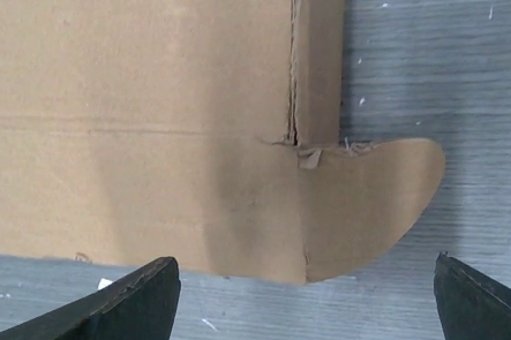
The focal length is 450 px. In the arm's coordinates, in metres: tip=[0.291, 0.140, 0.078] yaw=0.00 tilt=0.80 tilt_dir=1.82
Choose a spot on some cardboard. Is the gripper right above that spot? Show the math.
Cardboard: pixel (144, 75)
Spot straight below the gripper: (312, 256)
Offset right in the image ≈ -0.058 m
Offset up in the image ≈ 0.064 m
Image right, in the arm's axes = (cos(yaw), sin(yaw)) = (cos(0.00), sin(0.00)) = (1.000, 0.000)
Image up, in the arm's axes = (-sin(yaw), cos(yaw)) = (0.000, 1.000)
Move = offset right × image right + offset up × image up = -0.058 × (1.000, 0.000) + 0.064 × (0.000, 1.000) = (-0.058, 0.064) m
Goal = tip + move = (0.291, 0.140) + (-0.058, 0.064) = (0.233, 0.204) m
Distance to move = √((-0.058)² + 0.064²) = 0.086 m
Lined up (within 0.02 m)? 0.086 ≥ 0.02, so no
